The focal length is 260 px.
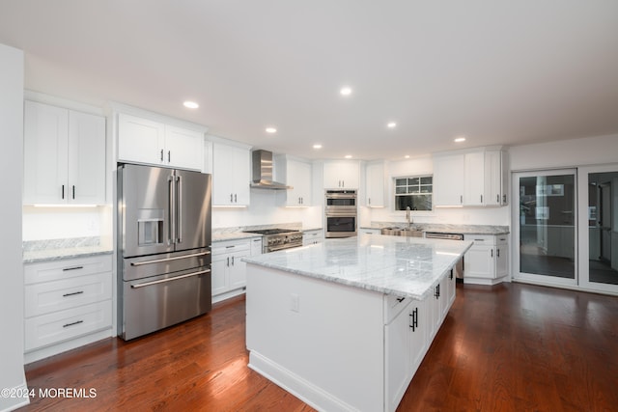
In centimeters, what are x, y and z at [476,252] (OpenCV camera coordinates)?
(292, 81, 461)

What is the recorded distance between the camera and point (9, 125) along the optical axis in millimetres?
1815

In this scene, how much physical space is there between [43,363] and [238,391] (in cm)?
184

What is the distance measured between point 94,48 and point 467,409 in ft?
11.6

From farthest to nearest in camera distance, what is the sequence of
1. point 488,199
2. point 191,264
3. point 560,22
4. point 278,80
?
point 488,199 → point 191,264 → point 278,80 → point 560,22

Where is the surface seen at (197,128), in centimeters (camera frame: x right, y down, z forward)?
(-147, -102, 348)

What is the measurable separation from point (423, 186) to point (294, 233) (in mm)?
3008

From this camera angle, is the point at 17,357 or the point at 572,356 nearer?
the point at 17,357

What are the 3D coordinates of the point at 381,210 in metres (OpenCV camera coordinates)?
(1.73, 0.11, 6.26)

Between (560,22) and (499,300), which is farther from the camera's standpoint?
(499,300)

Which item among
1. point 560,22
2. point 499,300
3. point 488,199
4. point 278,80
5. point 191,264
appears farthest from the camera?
point 488,199

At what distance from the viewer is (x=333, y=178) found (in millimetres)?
5883

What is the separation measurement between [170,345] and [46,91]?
273 centimetres

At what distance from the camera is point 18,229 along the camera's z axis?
1851 millimetres

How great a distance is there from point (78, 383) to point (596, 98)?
5357mm

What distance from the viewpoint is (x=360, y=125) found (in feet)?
11.6

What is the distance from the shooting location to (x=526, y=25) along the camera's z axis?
161 cm

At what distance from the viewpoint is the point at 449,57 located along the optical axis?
194 centimetres

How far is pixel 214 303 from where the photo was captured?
12.2 ft

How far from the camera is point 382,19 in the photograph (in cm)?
156

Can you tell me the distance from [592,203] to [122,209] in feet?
21.9

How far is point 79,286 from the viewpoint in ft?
8.38

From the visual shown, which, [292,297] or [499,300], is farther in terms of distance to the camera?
[499,300]
